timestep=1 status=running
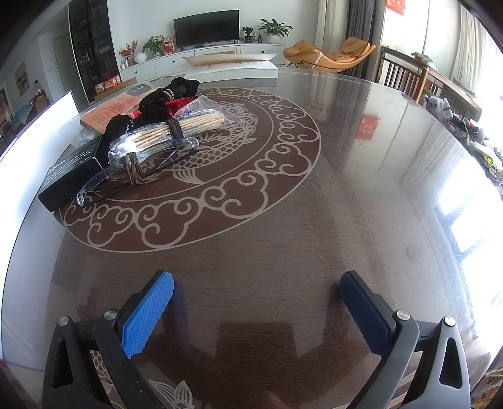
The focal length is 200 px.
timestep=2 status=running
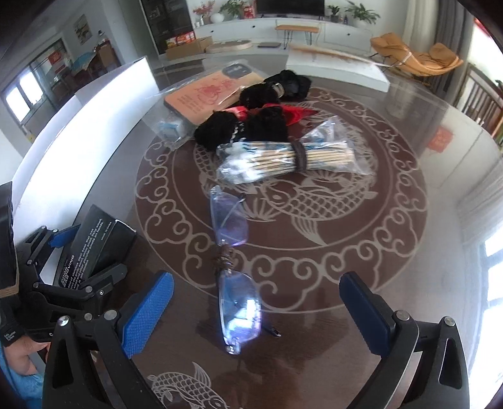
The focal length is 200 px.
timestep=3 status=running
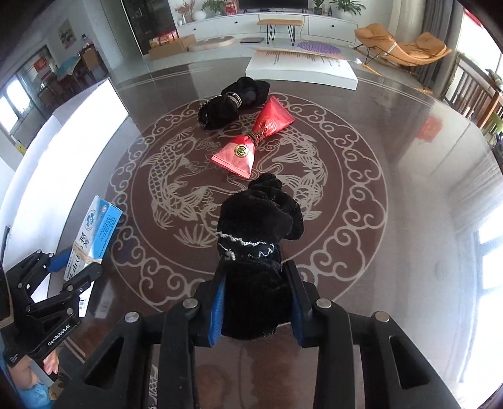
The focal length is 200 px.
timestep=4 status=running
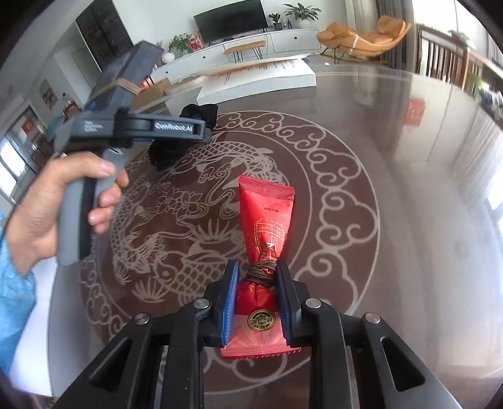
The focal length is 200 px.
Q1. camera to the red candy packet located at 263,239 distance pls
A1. ~12.0cm

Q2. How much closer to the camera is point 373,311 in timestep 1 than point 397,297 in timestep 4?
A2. 3.3cm

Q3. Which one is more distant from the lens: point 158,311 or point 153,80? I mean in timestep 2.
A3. Point 153,80

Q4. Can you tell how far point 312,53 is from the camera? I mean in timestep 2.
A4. ~32.5cm

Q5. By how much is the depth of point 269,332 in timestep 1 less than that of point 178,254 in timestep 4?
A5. 7.0cm

